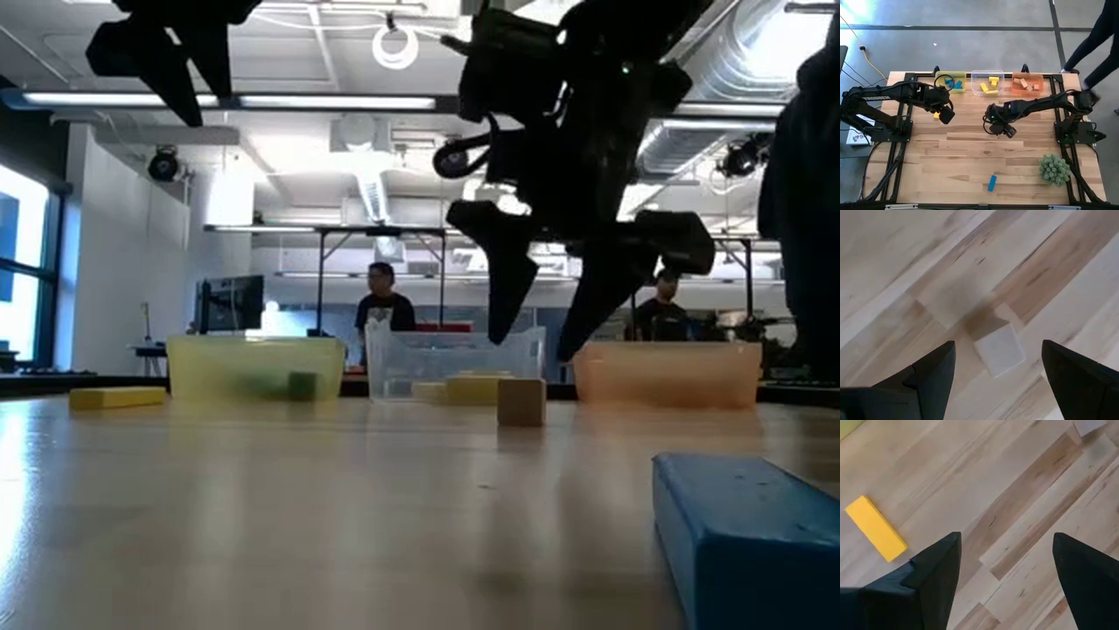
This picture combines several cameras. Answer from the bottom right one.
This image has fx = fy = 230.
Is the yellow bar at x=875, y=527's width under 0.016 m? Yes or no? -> No
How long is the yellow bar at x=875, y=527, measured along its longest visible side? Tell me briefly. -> Somewhere around 0.090 m.
